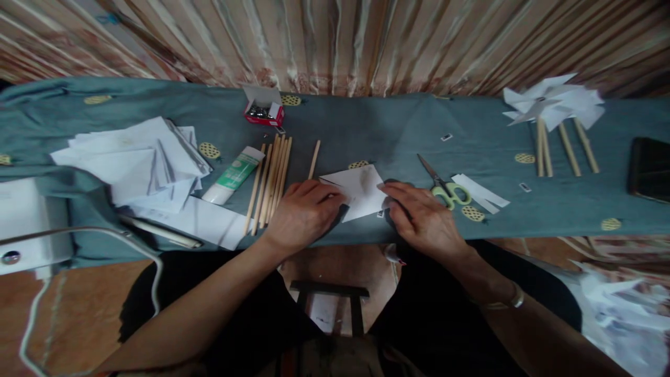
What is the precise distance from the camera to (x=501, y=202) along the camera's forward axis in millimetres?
287

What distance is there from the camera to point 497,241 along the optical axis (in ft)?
2.544

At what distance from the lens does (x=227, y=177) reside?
9.24 inches

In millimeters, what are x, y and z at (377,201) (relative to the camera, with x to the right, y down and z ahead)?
(77, 20, 270)

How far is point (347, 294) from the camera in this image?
64.1 cm

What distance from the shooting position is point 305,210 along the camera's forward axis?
0.591 feet

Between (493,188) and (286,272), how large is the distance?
722 mm

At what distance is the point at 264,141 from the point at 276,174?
8.0 cm

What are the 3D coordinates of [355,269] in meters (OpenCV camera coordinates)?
(0.103, 0.397, 0.652)

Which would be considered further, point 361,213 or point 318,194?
point 361,213

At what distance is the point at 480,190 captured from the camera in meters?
0.288

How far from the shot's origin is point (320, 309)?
0.631 meters

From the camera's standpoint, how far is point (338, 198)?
0.222 meters

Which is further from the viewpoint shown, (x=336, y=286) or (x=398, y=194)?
(x=336, y=286)

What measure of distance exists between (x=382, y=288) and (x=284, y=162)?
2.411 feet

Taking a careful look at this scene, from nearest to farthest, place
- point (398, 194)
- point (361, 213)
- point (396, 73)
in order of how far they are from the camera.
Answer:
point (398, 194)
point (361, 213)
point (396, 73)

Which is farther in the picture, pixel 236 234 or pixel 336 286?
pixel 336 286

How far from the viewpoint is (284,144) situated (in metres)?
0.277

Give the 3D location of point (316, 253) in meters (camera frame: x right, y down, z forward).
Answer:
(-0.051, 0.320, 0.662)

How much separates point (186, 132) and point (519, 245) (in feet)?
4.232

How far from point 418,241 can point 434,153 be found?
0.689ft

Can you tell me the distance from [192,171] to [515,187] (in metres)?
0.534

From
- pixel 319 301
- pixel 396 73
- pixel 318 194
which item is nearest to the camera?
pixel 318 194
